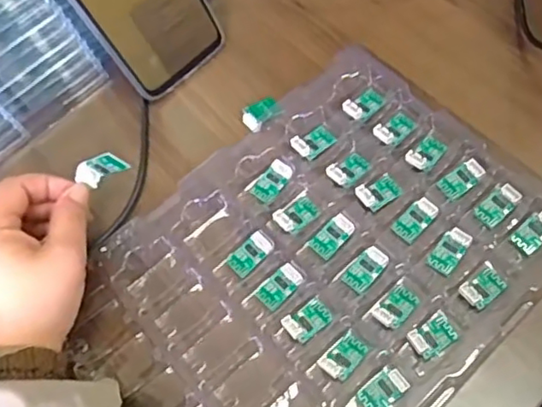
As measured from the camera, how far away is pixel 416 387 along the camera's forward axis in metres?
0.323

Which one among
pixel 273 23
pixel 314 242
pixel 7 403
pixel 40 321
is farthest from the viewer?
pixel 273 23

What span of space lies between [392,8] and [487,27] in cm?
7.4

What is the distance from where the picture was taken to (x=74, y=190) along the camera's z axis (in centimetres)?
39.0

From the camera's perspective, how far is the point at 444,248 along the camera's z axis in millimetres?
357

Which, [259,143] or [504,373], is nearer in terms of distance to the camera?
[504,373]

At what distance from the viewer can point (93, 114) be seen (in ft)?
1.534

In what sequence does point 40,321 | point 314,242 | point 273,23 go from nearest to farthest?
point 40,321 → point 314,242 → point 273,23

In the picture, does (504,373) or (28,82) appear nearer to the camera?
(504,373)

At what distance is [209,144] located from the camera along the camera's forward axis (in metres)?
0.436

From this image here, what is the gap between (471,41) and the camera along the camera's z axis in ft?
1.405

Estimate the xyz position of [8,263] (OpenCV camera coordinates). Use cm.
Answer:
(-13.4, 3.2, 34.0)

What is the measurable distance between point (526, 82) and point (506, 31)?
0.049 meters

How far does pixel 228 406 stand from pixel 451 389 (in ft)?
0.418

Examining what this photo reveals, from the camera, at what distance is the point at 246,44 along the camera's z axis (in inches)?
18.40

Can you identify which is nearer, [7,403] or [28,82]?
[7,403]

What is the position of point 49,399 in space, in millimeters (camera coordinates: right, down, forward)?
(-102, 93, 301)

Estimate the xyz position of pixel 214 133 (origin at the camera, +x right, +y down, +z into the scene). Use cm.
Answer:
(-3.7, -4.9, 43.9)

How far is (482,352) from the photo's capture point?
1.077ft

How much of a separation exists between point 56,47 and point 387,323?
30.2 cm

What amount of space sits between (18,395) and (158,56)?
24.0 cm

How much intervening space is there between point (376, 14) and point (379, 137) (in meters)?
0.116

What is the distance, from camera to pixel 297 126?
0.408m
